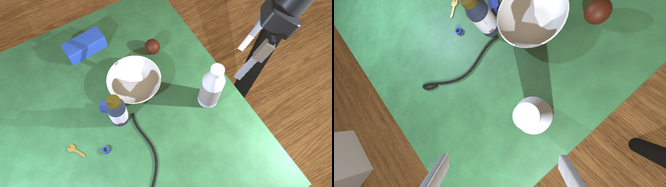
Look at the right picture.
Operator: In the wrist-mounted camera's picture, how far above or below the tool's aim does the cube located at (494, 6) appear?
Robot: A correction of 193 millimeters up.
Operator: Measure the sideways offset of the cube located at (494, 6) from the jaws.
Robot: My estimate is 22 millimeters left.
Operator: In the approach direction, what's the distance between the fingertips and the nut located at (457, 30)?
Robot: It's 314 millimeters.
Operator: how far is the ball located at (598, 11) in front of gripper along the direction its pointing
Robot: 176 millimeters forward.
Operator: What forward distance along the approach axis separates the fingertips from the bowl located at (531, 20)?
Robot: Still 252 millimeters.
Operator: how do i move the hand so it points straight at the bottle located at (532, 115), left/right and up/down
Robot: I'd say 31 millimeters right and 18 millimeters up.
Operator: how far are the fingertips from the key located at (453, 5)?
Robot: About 424 millimeters.
